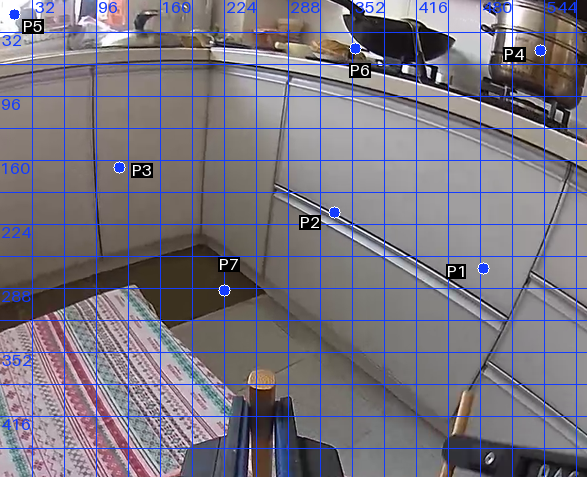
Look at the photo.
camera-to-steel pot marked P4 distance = 741 mm.
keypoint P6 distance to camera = 1151 mm.
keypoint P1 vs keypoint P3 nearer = Keypoint P1.
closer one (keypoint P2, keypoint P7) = Keypoint P2.
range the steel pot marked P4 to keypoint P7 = 1197 mm.
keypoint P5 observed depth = 1191 mm.
